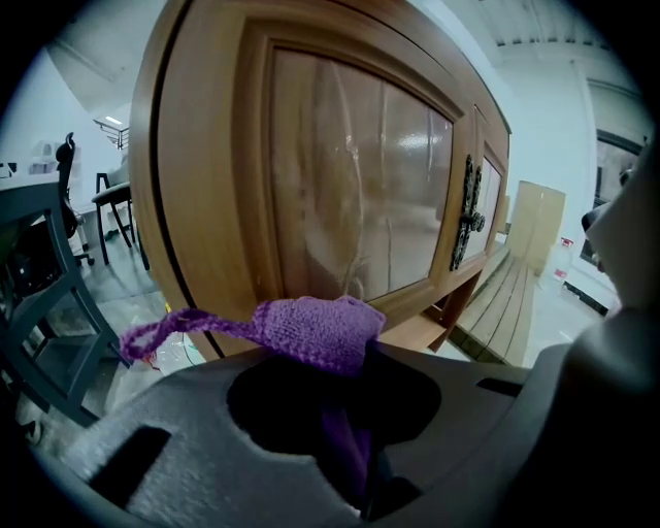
I want to know how far the surface at x=230, y=290 is from the camera. [mm] Tell me briefly.
Answer: Around 74 millimetres.
How far into the scene is the surface at x=318, y=242, counting from the camera in mm? Tell me briefly.
Answer: 94 millimetres from the camera.
Depth to the surface at x=318, y=248, please. [mm] Answer in a sentence.
Answer: The camera is 95 millimetres from the surface at x=318, y=248.
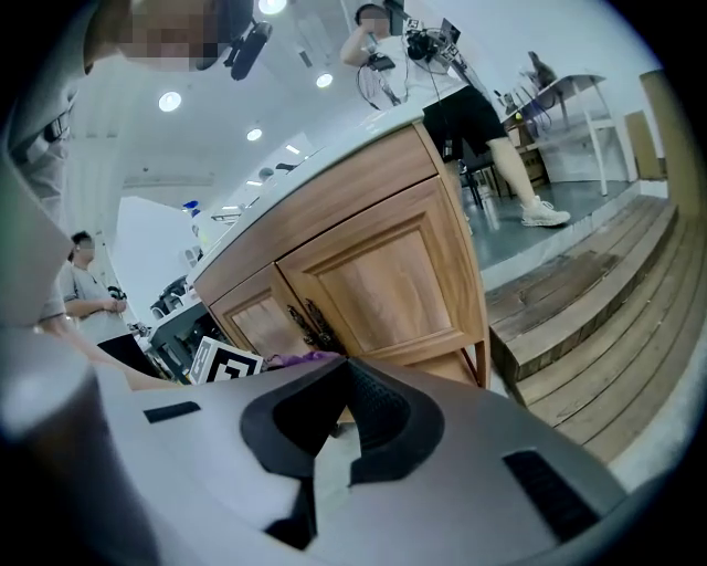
I want to know how far the counter seen at x=357, y=142 is from the camera. [mm] Tell me briefly.
Answer: Around 177 millimetres.
How far into the scene is the surface at x=417, y=251, counting from the camera in mm? Tell me briefly.
Answer: 226 millimetres from the camera.
Depth to the cabinet seen at x=388, y=283, please. [mm] Answer in a sentence.
Answer: The camera is 252 millimetres from the cabinet seen at x=388, y=283.
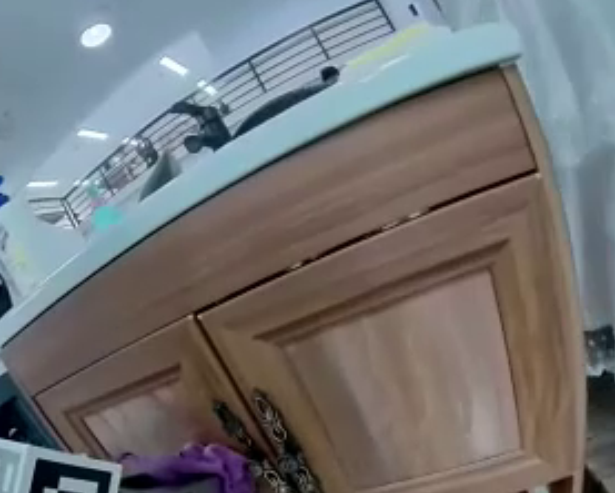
I want to know how far the surface at x=205, y=425 is from the camera. [mm] Tell me briefly.
Answer: Around 285 millimetres.
How far into the scene is the surface at x=154, y=354, counting from the camera in mm? Tell me briefly.
Answer: 274 millimetres from the camera.
Depth to the surface at x=78, y=285, please. [mm] Answer in a sentence.
Answer: The camera is 275 millimetres from the surface at x=78, y=285.
